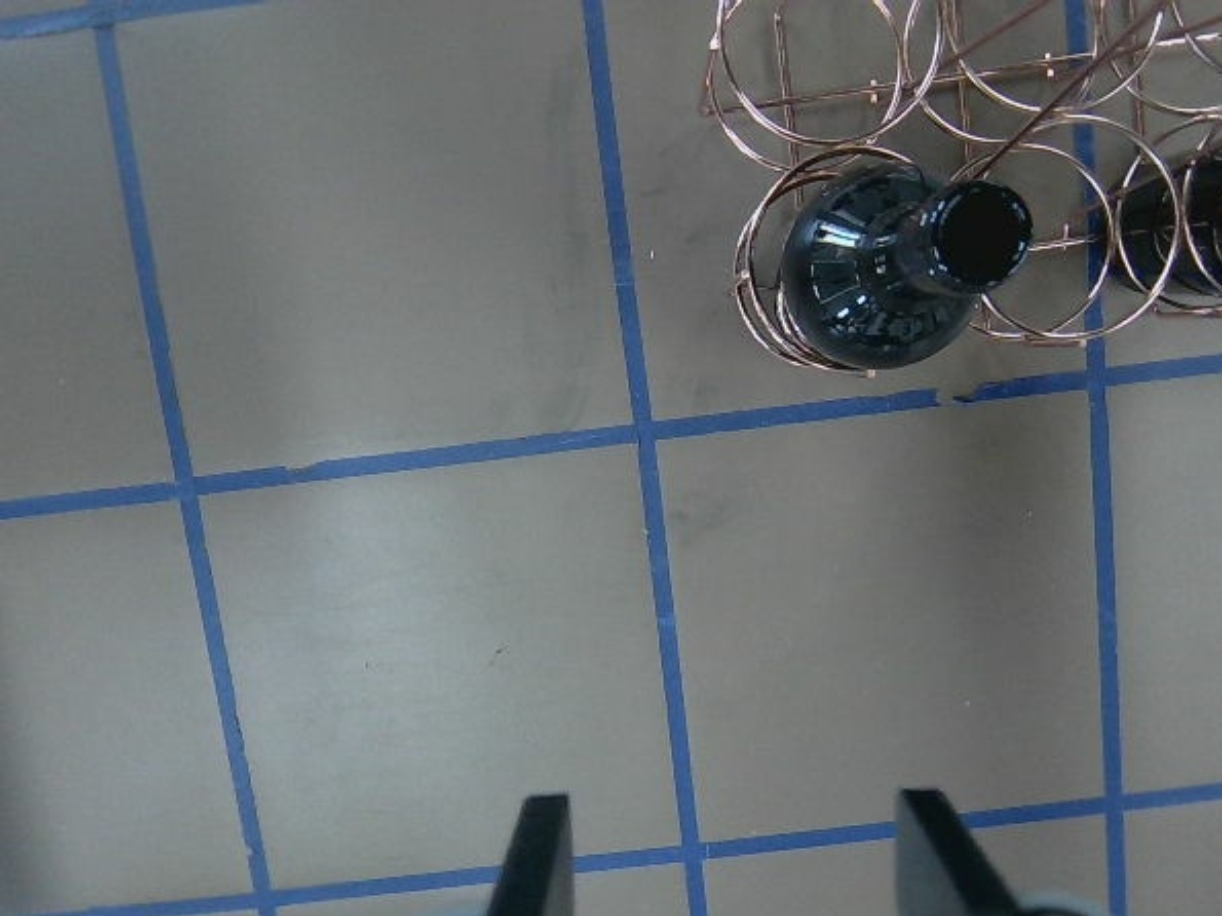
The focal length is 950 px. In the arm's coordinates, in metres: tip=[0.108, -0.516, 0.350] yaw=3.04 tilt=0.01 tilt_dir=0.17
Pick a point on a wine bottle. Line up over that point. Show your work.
Wine bottle: pixel (892, 257)
Spot straight below the gripper: (691, 540)
Offset right in the picture ≈ 0.058 m
Offset up in the picture ≈ 0.115 m
Picture right, in the arm's axes = (cos(yaw), sin(yaw)) = (cos(3.04), sin(3.04)) = (-0.995, 0.101)
Picture up, in the arm's axes = (-sin(yaw), cos(yaw)) = (-0.101, -0.995)
Move = offset right * picture right + offset up * picture up = 0.058 * (-0.995, 0.101) + 0.115 * (-0.101, -0.995) = (-0.069, -0.109) m
Goal = tip + move = (0.108, -0.516) + (-0.069, -0.109) = (0.039, -0.625) m
Distance to move = sqrt((-0.069)^2 + (-0.109)^2) = 0.129 m
Lined up before moving (within 0.02 m)? 0.129 >= 0.02, so no
